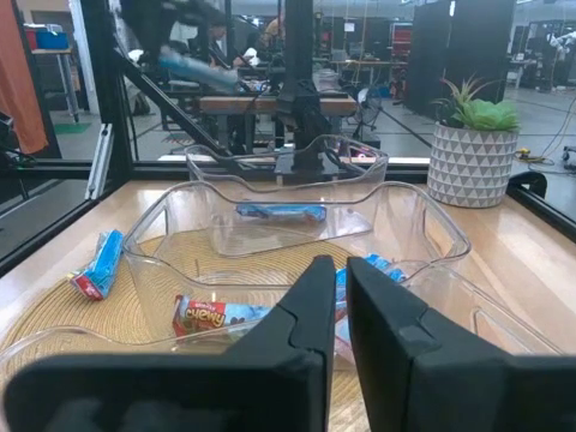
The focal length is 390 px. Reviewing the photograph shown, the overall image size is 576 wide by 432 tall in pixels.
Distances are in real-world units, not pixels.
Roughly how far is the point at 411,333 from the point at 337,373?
263mm

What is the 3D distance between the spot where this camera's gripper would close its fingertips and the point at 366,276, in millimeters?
20

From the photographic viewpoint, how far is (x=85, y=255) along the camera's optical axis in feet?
1.640

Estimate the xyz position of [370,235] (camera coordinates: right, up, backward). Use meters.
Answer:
(0.109, -0.026, -0.509)

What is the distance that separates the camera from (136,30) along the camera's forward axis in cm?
52.7

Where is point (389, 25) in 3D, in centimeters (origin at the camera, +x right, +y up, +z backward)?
(111.7, 208.9, -417.7)

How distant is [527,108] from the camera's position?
4356 mm

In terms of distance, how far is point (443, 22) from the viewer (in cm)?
406.0

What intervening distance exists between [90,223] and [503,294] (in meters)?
0.568

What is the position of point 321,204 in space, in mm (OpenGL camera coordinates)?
(45, 15, -516)

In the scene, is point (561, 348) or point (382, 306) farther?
point (561, 348)

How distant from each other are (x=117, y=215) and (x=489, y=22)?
176.31 inches

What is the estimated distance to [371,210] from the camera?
52.0cm

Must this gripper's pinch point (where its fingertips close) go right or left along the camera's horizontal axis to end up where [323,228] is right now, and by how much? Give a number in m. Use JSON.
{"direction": "right", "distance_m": 0.032}

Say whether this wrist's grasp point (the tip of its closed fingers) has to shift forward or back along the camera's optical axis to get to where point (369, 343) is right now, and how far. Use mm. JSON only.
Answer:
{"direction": "back", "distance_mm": 26}

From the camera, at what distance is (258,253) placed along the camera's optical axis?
0.480 m

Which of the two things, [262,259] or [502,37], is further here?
[502,37]

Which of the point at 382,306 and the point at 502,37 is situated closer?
the point at 382,306

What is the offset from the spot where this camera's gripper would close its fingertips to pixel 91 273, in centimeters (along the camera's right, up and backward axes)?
(-21.4, -3.9, -29.1)

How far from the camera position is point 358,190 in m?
0.517

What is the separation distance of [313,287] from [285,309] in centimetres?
1.2

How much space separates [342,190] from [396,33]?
432.5 centimetres

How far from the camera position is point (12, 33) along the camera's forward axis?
2517 millimetres

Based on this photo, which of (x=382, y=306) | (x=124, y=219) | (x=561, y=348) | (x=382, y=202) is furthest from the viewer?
(x=124, y=219)

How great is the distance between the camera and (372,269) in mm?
94

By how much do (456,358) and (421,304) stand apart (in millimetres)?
19

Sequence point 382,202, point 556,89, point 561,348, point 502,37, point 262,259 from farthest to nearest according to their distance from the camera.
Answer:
1. point 556,89
2. point 502,37
3. point 382,202
4. point 262,259
5. point 561,348
